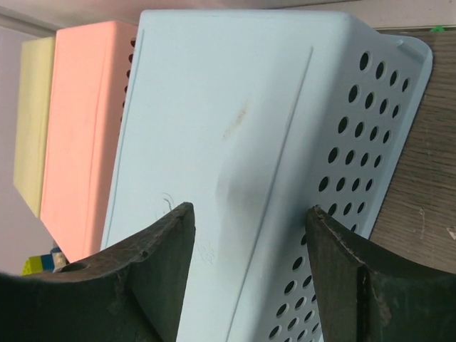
What's the approach distance from the fingertips to the white basket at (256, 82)? Roughly is fine. 45 mm
Does the hand's line of travel pass the white basket at a distance of 30 mm or less? (Y/N) N
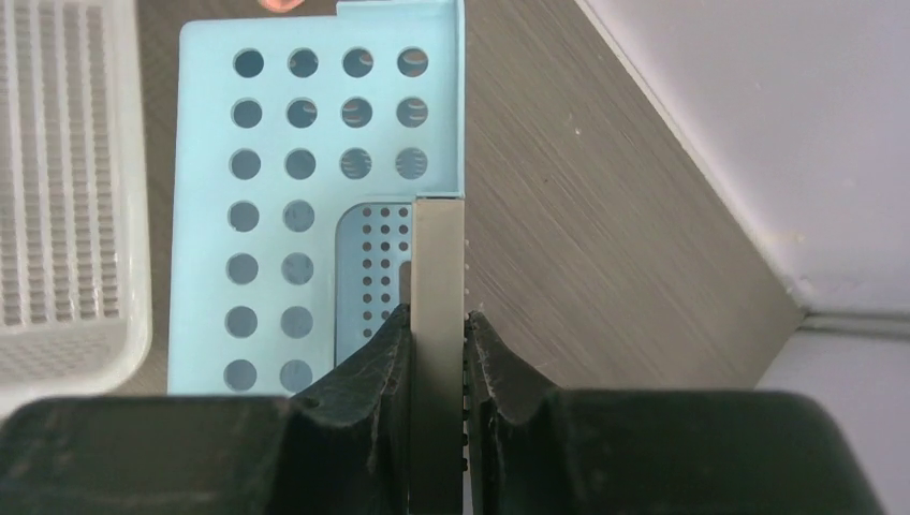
What's the approach distance from the fingertips to the blue basket at (320, 106)? Roughly is fine. 45 mm
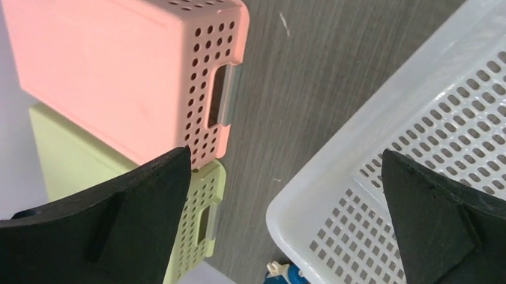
What's the approach distance from the fingertips to the pink basket at (128, 34)? Roughly is fine. 164 mm
